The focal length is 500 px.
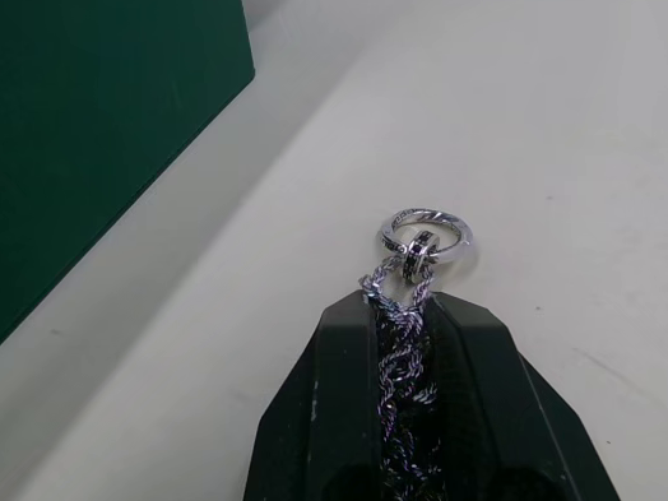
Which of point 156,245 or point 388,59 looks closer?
point 156,245

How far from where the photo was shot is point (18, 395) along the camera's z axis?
10.1 centimetres

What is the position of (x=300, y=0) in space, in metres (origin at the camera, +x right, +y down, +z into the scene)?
(-0.013, -0.095, 0.191)

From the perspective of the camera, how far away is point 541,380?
0.068m

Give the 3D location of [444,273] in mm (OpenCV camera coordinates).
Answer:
(24, 5, 107)

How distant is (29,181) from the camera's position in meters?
0.109

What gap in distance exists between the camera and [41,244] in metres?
0.115

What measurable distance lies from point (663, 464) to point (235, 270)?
9.3 centimetres

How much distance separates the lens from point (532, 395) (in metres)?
0.064

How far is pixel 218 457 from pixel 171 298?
0.126 feet

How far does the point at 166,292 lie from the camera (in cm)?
11.4

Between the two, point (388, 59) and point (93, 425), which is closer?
point (93, 425)

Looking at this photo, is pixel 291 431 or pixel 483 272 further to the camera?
pixel 483 272

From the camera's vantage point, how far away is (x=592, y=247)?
11.0 cm

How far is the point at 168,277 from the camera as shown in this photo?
0.116 meters

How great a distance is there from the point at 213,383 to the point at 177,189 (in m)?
0.059

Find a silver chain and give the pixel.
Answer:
(404, 407)
